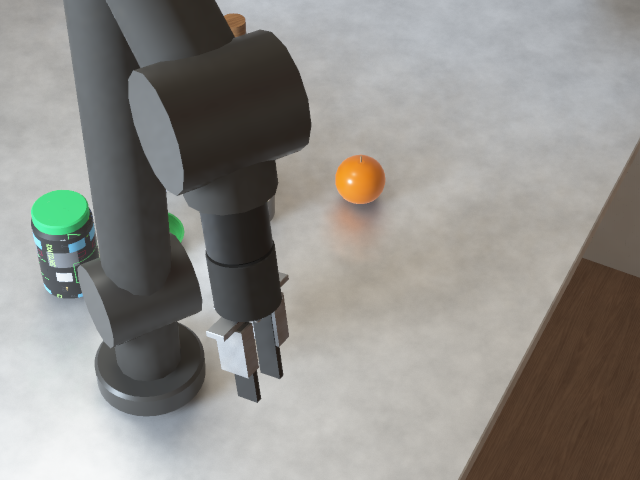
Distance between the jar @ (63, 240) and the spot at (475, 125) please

0.66 m

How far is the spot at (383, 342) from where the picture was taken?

1.55 m

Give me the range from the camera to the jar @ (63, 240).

1.52 m

